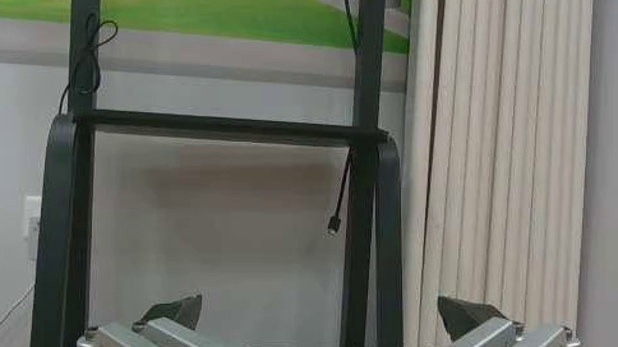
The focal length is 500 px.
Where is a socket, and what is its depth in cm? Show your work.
Location: (28, 220)
Edge pixels: (28, 259), (33, 195)
Size in the image = sqrt((33 - 28)^2 + (259 - 195)^2) = 64 px
Physical size: about 12.5 cm
Depth = focal length * physical size / size in the image = 500 * 12.5 / 64 = 97.7 cm
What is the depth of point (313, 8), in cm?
103.4
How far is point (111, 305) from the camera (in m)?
1.01
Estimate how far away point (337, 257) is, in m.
1.08
